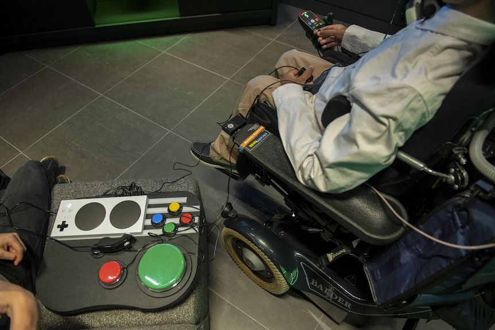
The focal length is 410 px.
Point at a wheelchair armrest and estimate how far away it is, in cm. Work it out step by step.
Location: (335, 206)
Edges: (236, 140), (401, 235)
Apparent size = √((401 - 236)² + (235 - 140)²) = 190 px
Physical size ≈ 51.8 cm
Depth = focal length × physical size / apparent size = 410 × 51.8 / 190 = 111.8 cm
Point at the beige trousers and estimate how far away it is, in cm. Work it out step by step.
Location: (254, 89)
Edges: (209, 155), (305, 53)
Apparent size = √((305 - 209)² + (155 - 53)²) = 140 px
Physical size ≈ 51.4 cm
Depth = focal length × physical size / apparent size = 410 × 51.4 / 140 = 150.5 cm
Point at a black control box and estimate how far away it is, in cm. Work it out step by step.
Location: (310, 24)
Edges: (305, 10), (315, 46)
Apparent size = √((315 - 305)² + (46 - 10)²) = 37 px
Physical size ≈ 15.9 cm
Depth = focal length × physical size / apparent size = 410 × 15.9 / 37 = 176.2 cm
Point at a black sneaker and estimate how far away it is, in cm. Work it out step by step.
Location: (205, 156)
Edges: (190, 144), (236, 173)
Apparent size = √((236 - 190)² + (173 - 144)²) = 54 px
Physical size ≈ 22.6 cm
Depth = focal length × physical size / apparent size = 410 × 22.6 / 54 = 171.6 cm
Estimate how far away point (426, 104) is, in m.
0.98
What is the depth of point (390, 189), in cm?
112.1
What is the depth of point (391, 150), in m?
1.01
